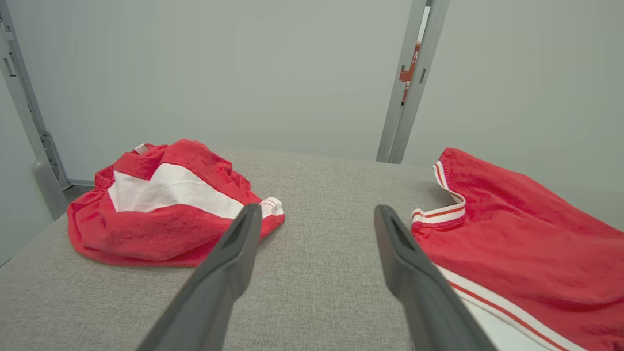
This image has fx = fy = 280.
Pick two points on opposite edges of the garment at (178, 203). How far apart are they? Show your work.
Real size ~ 23.1 cm
Endpoints: (72, 203), (280, 203)
Apparent size = 280 - 72 = 208 px
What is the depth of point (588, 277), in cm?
23.3
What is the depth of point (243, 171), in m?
0.405
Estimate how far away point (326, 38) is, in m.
0.651
